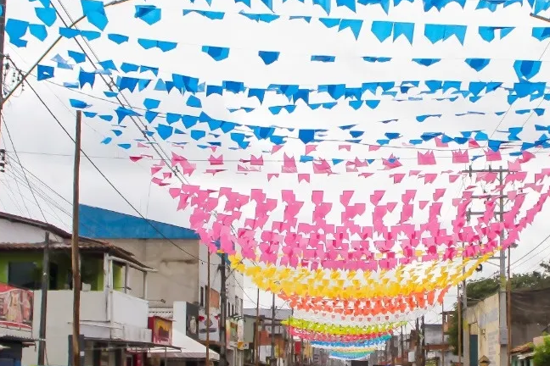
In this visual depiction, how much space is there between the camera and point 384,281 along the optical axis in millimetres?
40512

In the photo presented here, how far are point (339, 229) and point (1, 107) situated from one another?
934 cm

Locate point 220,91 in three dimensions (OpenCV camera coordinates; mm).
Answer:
(-750, -1260, 14601)

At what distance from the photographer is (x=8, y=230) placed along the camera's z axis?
3914 centimetres

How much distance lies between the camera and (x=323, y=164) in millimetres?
19036

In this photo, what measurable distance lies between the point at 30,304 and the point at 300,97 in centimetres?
1794

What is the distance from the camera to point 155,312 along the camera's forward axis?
168ft

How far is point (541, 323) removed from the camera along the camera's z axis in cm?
5800

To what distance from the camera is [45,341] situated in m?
34.4

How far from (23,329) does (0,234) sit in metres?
10.9

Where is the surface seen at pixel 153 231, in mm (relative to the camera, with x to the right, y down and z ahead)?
(-7408, 3026, 63973)

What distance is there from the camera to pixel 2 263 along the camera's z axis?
3861 cm

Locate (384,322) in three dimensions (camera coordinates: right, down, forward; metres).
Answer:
(7.62, 9.76, 71.57)

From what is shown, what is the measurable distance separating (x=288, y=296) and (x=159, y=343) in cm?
893

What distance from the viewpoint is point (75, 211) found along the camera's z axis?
68.3 ft

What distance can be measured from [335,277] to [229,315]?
4176 cm

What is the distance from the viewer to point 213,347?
2549 inches

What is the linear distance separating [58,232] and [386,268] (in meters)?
12.1
